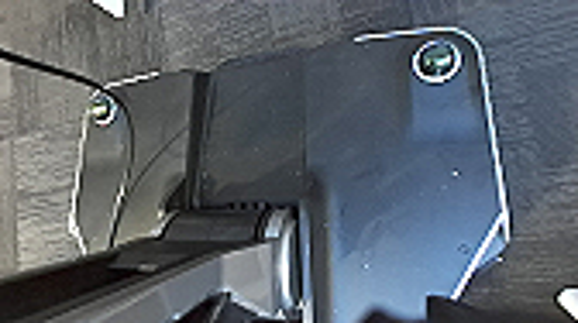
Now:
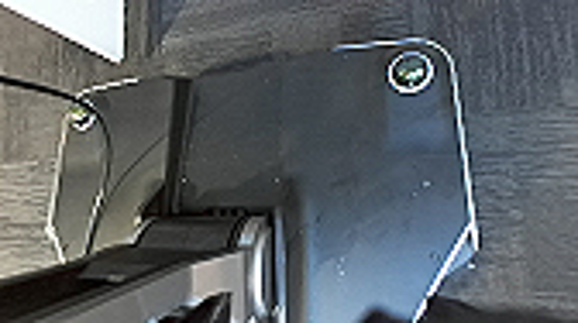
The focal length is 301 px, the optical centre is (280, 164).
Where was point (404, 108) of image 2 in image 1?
[430, 98]
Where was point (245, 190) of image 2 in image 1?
[267, 183]
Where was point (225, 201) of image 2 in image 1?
[246, 194]
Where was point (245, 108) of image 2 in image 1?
[265, 101]
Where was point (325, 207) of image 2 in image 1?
[349, 200]
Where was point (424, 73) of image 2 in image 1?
[452, 63]
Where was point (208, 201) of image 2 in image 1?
[229, 194]
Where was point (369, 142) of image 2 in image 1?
[394, 133]
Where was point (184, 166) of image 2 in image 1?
[204, 160]
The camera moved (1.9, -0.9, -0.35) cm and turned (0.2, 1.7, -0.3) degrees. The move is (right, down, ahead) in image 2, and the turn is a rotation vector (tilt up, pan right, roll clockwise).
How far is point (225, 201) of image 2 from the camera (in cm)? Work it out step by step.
In image 1: (246, 194)
Lens distortion: small
Corrected for the turn = (246, 194) rotated by (-0.2, -1.7, 0.3) degrees = (237, 195)
Shift in x = 237 − 225 = 12 px
Pixels from centre = 237 − 280 = -43 px
Depth = (focal length × move right − pixels from centre × move ahead) / shift = (301 × 1.9 − (-43) × (-0.35)) / 12 = (571.9 − 15.05) / 12 = 556.85 / 12 = 46.4 cm
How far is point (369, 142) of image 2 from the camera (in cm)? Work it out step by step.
In image 1: (394, 133)
Lens distortion: small
Corrected for the turn = (394, 133) rotated by (-0.2, -1.7, 0.3) degrees = (384, 135)
Shift in x = 384 − 369 = 15 px
Pixels from centre = 384 − 280 = 104 px
Depth = (focal length × move right − pixels from centre × move ahead) / shift = (301 × 1.9 − 104 × (-0.35)) / 15 = (571.9 − (-36.4)) / 15 = 608.3 / 15 = 40.6 cm
